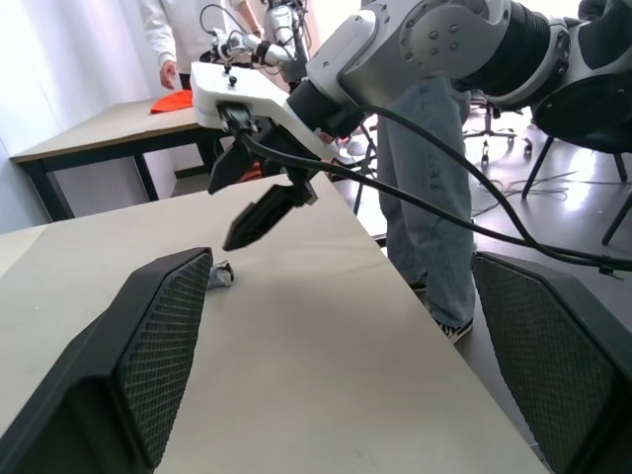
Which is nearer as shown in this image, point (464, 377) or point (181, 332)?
point (181, 332)

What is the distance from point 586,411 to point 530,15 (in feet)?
0.917

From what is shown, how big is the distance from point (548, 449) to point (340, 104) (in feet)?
0.817

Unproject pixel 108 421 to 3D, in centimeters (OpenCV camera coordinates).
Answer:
(-3.3, 2.9, 6.1)

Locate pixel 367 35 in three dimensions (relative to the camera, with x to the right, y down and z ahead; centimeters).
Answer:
(3.4, -13.2, 24.8)

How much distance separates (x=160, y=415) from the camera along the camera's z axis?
2.74 inches

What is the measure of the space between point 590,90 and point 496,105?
0.195 ft

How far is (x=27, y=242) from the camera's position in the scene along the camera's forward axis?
60.9 cm

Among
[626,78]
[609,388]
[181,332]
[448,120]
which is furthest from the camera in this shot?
[448,120]

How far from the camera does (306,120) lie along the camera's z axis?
285 mm

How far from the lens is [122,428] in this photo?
0.062 m

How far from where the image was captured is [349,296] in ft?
1.140

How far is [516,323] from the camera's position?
0.264 feet

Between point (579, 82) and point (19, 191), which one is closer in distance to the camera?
point (579, 82)

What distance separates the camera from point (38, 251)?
0.571 meters

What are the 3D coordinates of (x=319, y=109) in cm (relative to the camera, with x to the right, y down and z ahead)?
(0.3, -9.4, 28.0)

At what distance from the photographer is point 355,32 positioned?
254 millimetres

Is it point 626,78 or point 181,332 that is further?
point 626,78

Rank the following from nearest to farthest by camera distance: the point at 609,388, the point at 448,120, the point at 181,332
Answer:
the point at 609,388, the point at 181,332, the point at 448,120

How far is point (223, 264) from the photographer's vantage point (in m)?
0.388

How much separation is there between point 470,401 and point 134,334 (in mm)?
226

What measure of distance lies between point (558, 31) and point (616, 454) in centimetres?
29.1

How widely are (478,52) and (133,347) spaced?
0.266 metres
